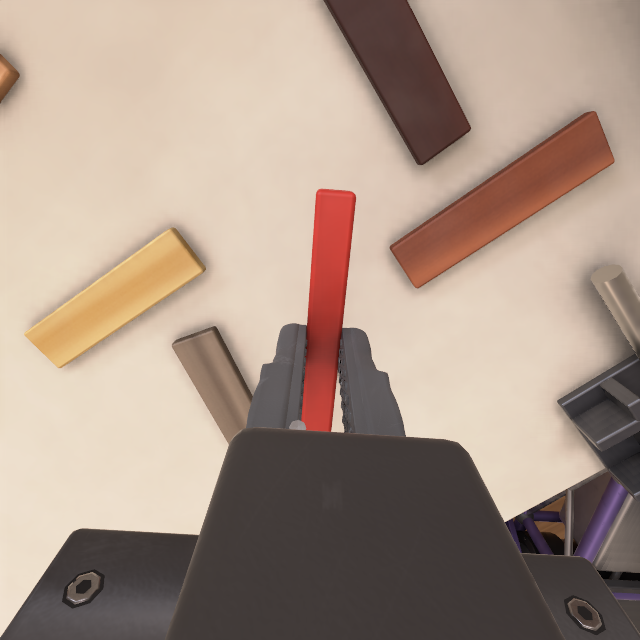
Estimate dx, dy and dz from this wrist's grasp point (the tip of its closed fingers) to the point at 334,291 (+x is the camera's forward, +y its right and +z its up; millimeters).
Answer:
(-16, 5, 22)

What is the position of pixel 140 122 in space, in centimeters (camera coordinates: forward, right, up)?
(22.9, -10.9, 12.0)

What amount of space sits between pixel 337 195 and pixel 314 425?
0.10m

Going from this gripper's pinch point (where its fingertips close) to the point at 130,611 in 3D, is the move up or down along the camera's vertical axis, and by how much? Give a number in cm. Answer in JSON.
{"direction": "down", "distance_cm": 2.7}

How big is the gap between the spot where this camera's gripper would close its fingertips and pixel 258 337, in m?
0.12

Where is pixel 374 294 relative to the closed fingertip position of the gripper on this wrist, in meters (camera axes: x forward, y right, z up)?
(0.103, 0.038, 0.029)

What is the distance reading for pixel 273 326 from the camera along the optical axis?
28.1cm

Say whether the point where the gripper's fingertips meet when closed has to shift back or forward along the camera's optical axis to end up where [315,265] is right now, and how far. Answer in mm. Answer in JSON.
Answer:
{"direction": "back", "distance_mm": 20}

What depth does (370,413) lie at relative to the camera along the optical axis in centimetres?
10.6

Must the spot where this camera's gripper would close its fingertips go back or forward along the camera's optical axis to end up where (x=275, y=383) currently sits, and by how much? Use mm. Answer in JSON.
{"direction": "back", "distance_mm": 51}

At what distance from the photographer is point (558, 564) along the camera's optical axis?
0.06 metres

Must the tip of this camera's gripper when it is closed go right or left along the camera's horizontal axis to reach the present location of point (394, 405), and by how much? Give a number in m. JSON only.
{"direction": "right", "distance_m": 0.021}

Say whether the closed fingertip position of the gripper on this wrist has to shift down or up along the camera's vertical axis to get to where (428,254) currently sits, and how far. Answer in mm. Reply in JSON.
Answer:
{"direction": "up", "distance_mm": 54}

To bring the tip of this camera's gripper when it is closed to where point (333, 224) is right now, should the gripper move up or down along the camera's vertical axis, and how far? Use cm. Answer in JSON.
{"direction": "up", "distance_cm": 4.6}

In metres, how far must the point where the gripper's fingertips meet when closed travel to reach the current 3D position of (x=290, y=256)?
0.11

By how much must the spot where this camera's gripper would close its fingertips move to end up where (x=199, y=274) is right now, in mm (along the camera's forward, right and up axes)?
(88, -83, 41)

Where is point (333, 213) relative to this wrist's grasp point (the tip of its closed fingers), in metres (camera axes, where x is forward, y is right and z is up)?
(-0.028, 0.004, 0.050)

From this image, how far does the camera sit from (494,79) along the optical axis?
0.22 m
